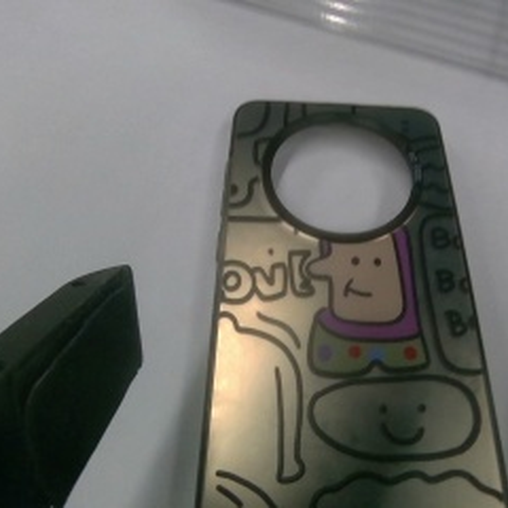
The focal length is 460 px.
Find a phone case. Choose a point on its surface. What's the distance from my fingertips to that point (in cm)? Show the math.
Where the fingertips would meet: pixel (340, 284), depth ≈ 11.4 cm
Phone case: pixel (352, 424), depth ≈ 12.1 cm
Ahead = object depth - fingertip depth = 12.1 - 11.4 = 0.7 cm
Right of the fingertips ≈ 0.4 cm
Down from the fingertips ≈ 3.7 cm
Straight-line distance = √(ahead² + right² + down²) = √(0.7² + 0.4² + 3.7²) = 3.8 cm
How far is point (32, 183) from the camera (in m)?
0.167
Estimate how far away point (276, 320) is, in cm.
13.4
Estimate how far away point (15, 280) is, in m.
0.148
